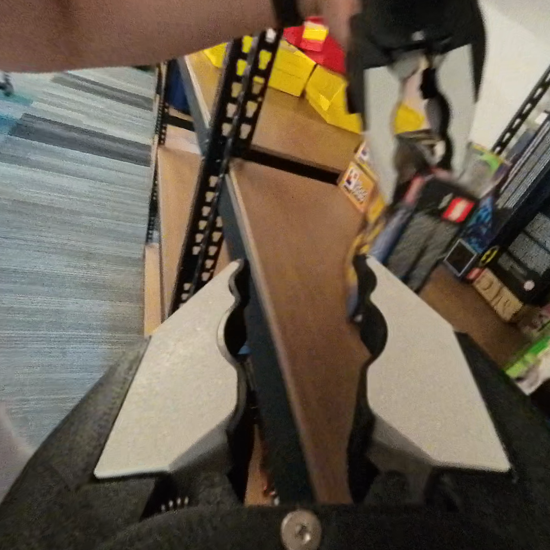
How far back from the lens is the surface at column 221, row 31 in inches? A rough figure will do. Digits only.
12

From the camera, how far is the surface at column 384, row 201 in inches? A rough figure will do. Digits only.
12

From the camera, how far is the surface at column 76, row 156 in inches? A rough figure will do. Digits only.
109

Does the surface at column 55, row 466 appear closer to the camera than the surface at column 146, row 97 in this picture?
Yes

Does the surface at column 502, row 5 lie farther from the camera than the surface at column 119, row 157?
No

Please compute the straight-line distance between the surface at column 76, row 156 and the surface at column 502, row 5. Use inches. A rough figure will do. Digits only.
110

